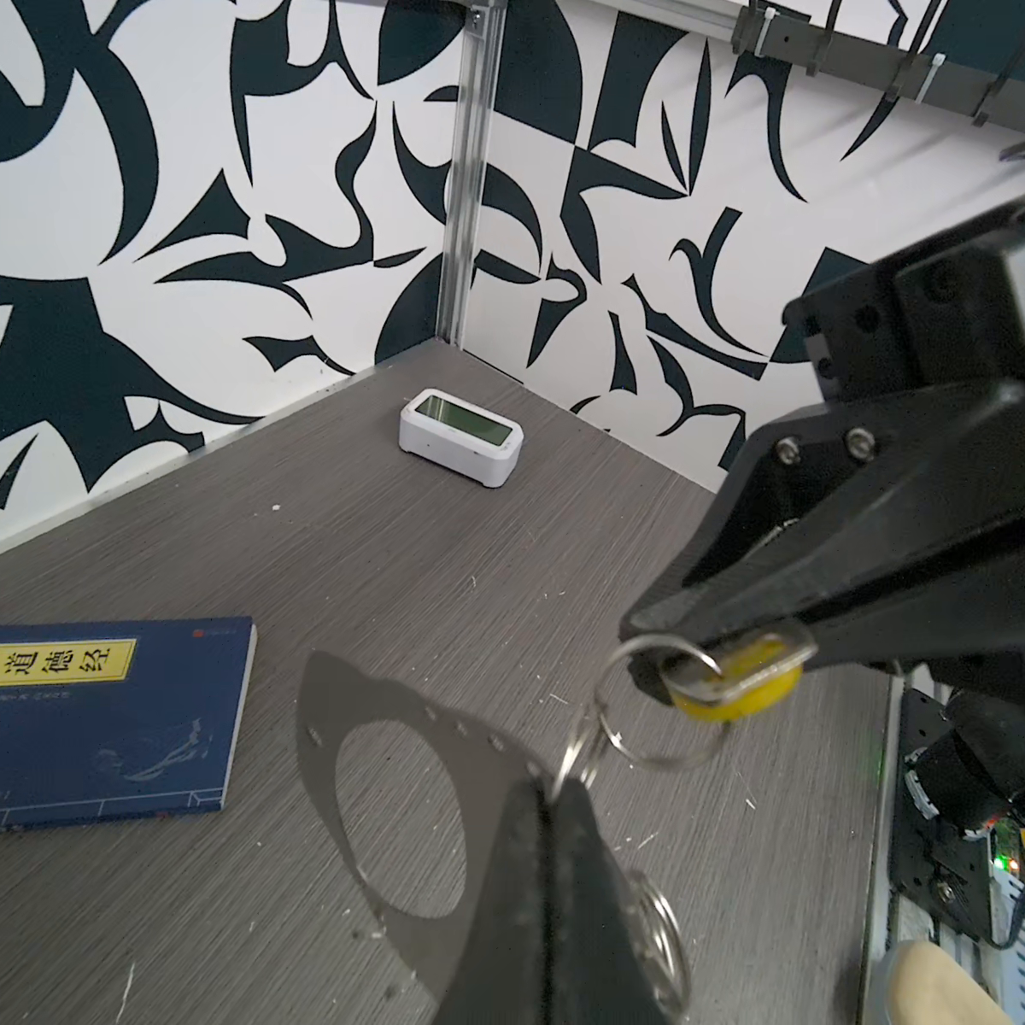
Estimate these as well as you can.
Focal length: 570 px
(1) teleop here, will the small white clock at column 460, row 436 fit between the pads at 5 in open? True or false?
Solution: True.
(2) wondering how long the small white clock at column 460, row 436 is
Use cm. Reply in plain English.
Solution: The overall length of the small white clock at column 460, row 436 works out to 14.3 cm.
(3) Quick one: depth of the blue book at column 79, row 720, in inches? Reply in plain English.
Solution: The blue book at column 79, row 720 sits 15.2 in from the camera.
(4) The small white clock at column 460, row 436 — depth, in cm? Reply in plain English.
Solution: From the viewpoint of this photo, the small white clock at column 460, row 436 is 65.1 cm away.
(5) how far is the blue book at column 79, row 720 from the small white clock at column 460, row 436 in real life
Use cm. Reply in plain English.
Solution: Measured point to point, the small white clock at column 460, row 436 and the blue book at column 79, row 720 are 40.1 cm apart.
